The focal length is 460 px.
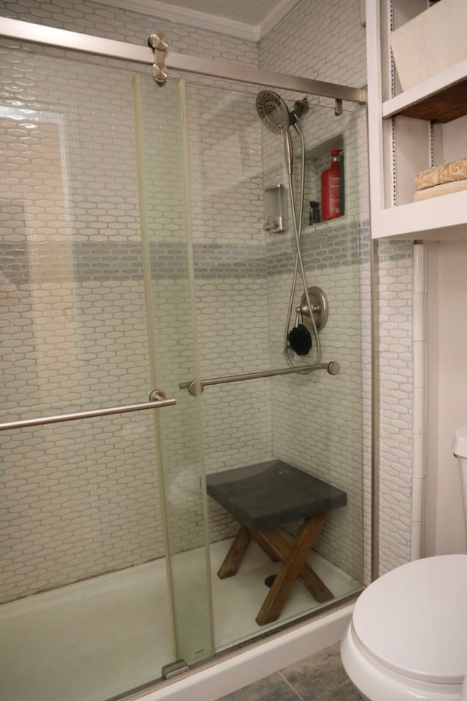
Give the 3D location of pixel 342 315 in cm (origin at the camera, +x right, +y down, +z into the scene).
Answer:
(41, -13, 171)

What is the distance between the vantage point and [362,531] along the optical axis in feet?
5.88

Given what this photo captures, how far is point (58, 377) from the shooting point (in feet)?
4.65

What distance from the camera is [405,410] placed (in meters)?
1.58

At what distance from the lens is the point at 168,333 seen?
1392mm

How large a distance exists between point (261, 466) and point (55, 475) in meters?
0.73

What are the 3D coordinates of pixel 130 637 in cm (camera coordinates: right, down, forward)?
(-34, 94, 150)

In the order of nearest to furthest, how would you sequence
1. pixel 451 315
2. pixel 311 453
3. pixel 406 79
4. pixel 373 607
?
pixel 373 607, pixel 406 79, pixel 451 315, pixel 311 453

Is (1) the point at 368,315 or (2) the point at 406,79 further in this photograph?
(1) the point at 368,315

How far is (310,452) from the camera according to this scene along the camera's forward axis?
1.77 metres

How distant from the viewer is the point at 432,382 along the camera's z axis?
1540 mm

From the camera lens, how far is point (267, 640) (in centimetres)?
154

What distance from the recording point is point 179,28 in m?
2.02

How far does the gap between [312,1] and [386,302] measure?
1285 mm

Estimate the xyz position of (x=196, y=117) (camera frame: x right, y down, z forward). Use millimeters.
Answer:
(-116, -730, 1438)

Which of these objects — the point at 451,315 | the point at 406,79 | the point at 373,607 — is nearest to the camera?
the point at 373,607

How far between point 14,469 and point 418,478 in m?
1.32

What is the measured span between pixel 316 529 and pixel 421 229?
3.70 feet

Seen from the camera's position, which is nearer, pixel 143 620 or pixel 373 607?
pixel 373 607

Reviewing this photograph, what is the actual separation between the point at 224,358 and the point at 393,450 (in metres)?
0.69

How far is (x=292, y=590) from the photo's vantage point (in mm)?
1703

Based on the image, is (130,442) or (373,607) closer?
(373,607)

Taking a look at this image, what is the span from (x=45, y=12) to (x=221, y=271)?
4.09 feet
